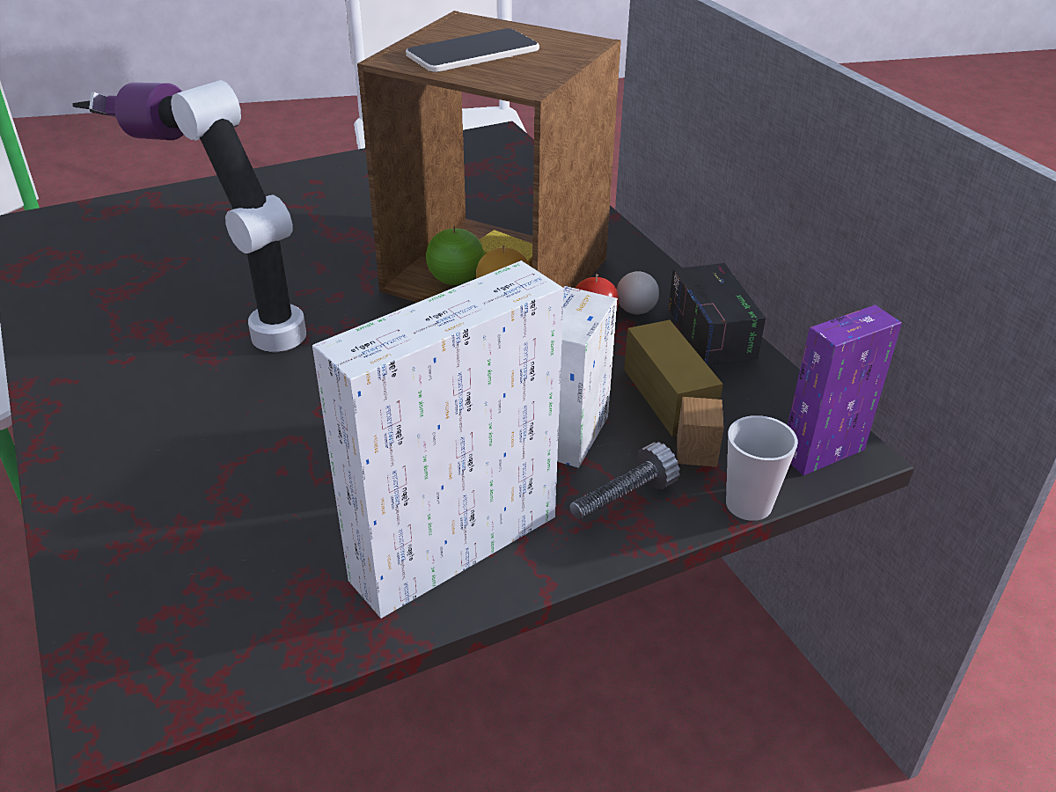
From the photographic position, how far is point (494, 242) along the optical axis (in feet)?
4.614

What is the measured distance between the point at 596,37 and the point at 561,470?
22.05 inches

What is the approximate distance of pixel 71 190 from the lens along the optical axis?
3302 mm

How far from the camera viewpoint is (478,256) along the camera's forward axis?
1330 mm

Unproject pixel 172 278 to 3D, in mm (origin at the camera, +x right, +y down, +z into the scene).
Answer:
(-497, -164, 1384)

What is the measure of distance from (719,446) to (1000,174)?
1.597 feet

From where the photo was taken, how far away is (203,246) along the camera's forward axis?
1.453 meters

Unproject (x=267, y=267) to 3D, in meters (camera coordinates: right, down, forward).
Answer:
(-0.312, -0.153, 1.185)

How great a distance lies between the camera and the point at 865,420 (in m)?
1.077

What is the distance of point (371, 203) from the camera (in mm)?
1280

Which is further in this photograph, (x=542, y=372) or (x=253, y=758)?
(x=253, y=758)

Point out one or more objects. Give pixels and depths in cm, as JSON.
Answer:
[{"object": "ball", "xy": [637, 292], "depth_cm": 128.5}]

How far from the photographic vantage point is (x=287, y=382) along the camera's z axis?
1.201m

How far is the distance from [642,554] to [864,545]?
0.754 m

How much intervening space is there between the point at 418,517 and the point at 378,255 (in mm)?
543

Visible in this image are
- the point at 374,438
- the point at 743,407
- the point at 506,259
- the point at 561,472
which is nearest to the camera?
the point at 374,438

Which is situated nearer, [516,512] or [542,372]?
[542,372]

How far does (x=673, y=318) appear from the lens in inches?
51.90
